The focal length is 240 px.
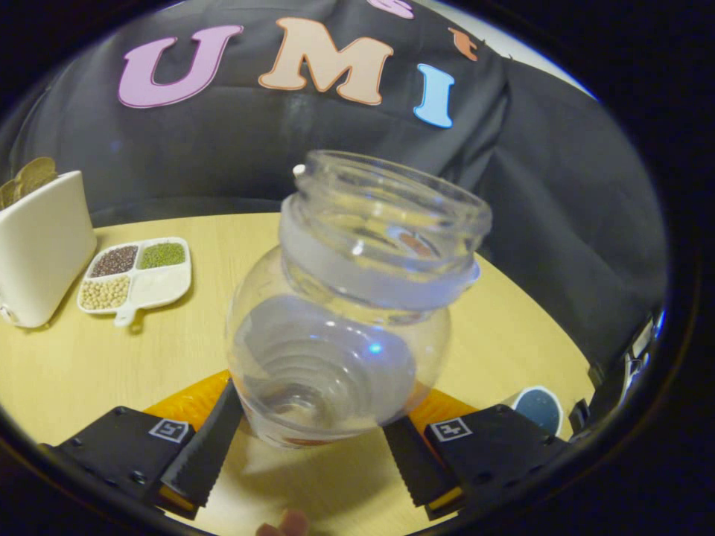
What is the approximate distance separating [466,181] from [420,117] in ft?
1.19

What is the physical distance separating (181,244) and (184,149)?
1.085ft

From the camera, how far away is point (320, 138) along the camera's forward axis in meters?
0.53

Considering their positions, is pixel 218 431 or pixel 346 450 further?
pixel 346 450

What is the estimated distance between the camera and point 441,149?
72.2cm

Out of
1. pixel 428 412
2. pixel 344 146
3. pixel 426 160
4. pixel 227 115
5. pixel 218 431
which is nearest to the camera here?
pixel 218 431

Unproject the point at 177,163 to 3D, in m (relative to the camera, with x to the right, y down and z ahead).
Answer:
(-0.387, -0.282, 0.389)

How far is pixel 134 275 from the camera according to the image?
181 millimetres

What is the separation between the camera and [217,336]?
0.18 metres

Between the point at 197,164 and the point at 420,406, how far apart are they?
60.9cm

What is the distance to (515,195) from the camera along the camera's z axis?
2.636 ft

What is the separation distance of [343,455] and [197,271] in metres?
0.26

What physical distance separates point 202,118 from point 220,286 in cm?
46.0

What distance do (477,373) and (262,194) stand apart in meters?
0.60

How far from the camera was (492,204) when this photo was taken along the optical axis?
0.89 meters

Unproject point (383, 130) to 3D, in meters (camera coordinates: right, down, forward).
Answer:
(0.094, -0.449, 0.595)

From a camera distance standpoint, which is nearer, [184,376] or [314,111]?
[184,376]

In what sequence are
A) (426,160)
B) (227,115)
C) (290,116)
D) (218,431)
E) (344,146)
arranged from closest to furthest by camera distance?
(218,431), (227,115), (290,116), (344,146), (426,160)

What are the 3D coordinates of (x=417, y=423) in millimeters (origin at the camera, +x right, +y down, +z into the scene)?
(28, 73, 79)

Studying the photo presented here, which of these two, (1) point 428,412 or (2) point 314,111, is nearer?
(1) point 428,412

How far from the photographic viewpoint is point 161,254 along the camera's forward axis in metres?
0.23

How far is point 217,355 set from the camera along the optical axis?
16.2cm

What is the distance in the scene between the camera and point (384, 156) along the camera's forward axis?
650mm
